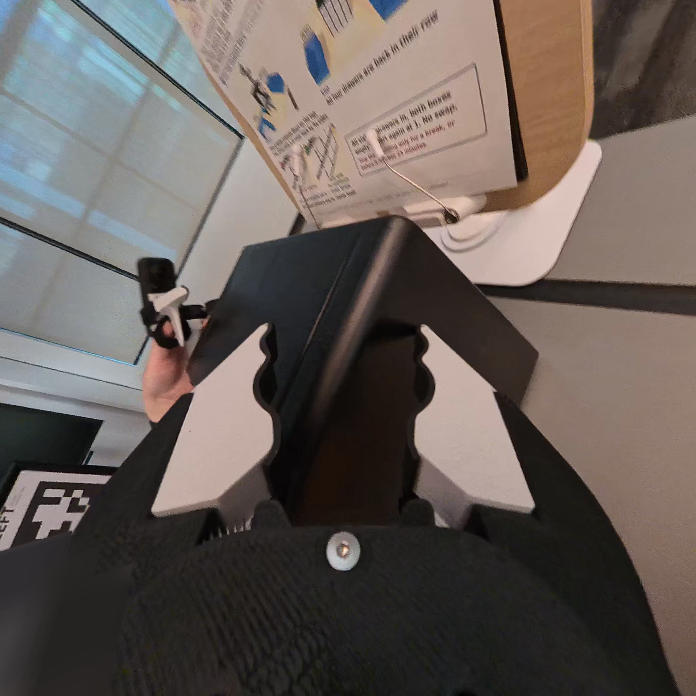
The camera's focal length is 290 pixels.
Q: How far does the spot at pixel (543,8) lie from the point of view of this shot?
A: approx. 126 mm
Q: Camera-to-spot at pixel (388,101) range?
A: approx. 202 mm
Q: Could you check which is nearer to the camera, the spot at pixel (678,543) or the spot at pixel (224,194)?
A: the spot at pixel (678,543)
